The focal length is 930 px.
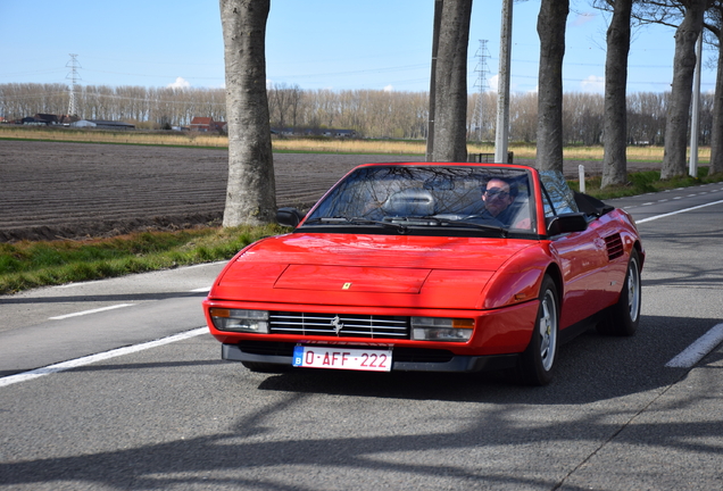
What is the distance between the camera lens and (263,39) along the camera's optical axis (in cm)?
1522

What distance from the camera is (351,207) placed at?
644cm

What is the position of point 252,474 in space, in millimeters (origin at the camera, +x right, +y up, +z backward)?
(-450, -950, -3865)

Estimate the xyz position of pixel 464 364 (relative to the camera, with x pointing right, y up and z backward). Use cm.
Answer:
(56, -64, -503)

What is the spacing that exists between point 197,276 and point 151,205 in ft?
42.6

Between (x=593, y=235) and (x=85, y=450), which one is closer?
(x=85, y=450)

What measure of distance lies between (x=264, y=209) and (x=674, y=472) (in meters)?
11.8

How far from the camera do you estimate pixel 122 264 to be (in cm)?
1173

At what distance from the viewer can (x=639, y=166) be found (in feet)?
231

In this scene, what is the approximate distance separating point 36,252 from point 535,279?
29.7ft

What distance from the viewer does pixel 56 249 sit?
13016mm

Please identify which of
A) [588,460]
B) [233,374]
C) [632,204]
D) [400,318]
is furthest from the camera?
[632,204]

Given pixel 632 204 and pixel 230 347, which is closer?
pixel 230 347

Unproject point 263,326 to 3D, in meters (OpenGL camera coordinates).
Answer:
(-0.55, -0.45, -5.19)

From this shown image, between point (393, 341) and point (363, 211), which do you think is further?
point (363, 211)

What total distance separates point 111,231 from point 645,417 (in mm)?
13960

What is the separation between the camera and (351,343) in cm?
507

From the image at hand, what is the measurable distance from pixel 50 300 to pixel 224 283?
15.1 feet

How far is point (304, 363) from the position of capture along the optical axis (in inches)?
202

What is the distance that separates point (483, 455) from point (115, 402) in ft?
7.00

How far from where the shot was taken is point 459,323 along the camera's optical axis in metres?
4.94

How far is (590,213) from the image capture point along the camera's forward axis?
292 inches

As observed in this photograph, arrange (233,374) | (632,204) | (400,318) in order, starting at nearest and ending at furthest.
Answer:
1. (400,318)
2. (233,374)
3. (632,204)
